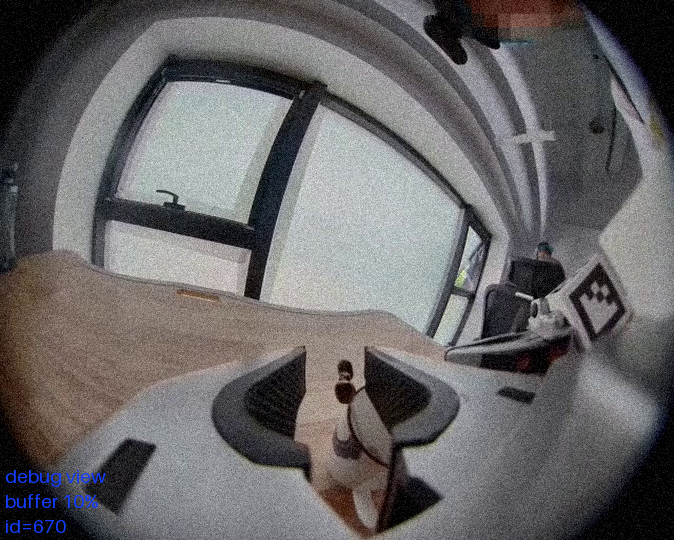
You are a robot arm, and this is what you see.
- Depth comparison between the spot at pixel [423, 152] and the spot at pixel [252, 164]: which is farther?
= spot at pixel [423, 152]
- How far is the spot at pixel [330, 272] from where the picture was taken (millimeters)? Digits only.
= 931
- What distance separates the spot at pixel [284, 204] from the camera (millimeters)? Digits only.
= 743
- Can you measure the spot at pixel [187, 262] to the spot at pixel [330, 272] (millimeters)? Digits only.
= 759
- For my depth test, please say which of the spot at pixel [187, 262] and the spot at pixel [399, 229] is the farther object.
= spot at pixel [399, 229]
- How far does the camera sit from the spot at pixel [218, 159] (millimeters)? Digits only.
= 561
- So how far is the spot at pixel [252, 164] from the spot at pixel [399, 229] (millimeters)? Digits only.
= 980
